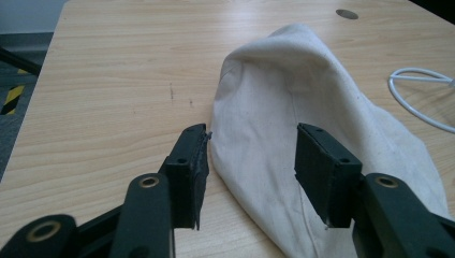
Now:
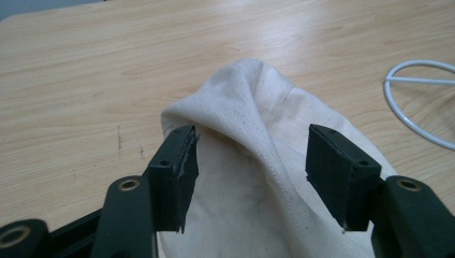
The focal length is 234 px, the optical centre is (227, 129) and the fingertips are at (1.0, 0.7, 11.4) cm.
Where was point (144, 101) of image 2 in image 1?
[191, 69]
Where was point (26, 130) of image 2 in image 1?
[92, 77]
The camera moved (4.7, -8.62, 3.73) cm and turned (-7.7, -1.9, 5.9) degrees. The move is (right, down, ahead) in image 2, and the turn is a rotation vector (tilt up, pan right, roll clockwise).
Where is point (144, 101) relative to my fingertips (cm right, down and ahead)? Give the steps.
Same point in image 1: (191, 69)
Lens distortion: small
With the camera's turn undone = (191, 69) rotated by (7.7, 1.9, -5.9) degrees = (190, 38)
Parallax in y = 38 − 101 = -63 px
Pixels from centre = 38 − 129 = -91 px
Depth = (focal length × move down − pixels from centre × move ahead) ÷ parallax = (234 × (-8.62) − (-91) × 3.73) ÷ (-63) = (-2017.08 − (-339.43)) ÷ (-63) = -1677.65 ÷ (-63) = 26.6 cm
Right of the camera = (x − centre x) × depth ÷ focal length = (144 − 227) × 26.6 ÷ 234 = -9.4 cm
Down from the camera = (y − centre y) × depth ÷ focal length = (101 − 129) × 26.6 ÷ 234 = -3.2 cm
Offset = (right, down, depth) − fingertips = (-9.4, -3.2, 26.6) − (1.0, 0.7, 11.4) = (-10.4, -3.9, 15.2) cm
Is that point where the fingertips would close? no
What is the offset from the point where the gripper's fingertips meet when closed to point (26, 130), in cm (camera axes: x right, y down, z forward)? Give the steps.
Same point in image 1: (92, 77)
Lens distortion: small
With the camera's turn undone = (92, 77) rotated by (7.7, 1.9, -5.9) degrees = (91, 58)
Parallax in y = 58 − 130 = -72 px
Pixels from centre = 58 − 129 = -71 px
Depth = (focal length × move down − pixels from centre × move ahead) ÷ parallax = (234 × (-8.62) − (-71) × 3.73) ÷ (-72) = (-2017.08 − (-264.83)) ÷ (-72) = -1752.25 ÷ (-72) = 24.3 cm
Right of the camera ≈ -21.2 cm
Down from the camera ≈ 0.2 cm
Offset = (right, down, depth) − fingertips = (-21.2, 0.2, 24.3) − (1.0, 0.7, 11.4) = (-22.2, -0.5, 12.9) cm
Is that point where the fingertips would close? no
